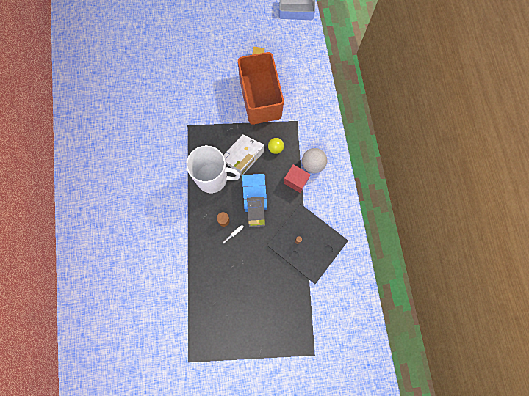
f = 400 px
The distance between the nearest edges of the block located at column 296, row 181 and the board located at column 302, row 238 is 0.03m.
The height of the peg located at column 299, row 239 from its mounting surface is 0.04m.
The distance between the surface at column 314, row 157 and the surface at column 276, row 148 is 0.10m.
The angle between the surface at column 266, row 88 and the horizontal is 0°.
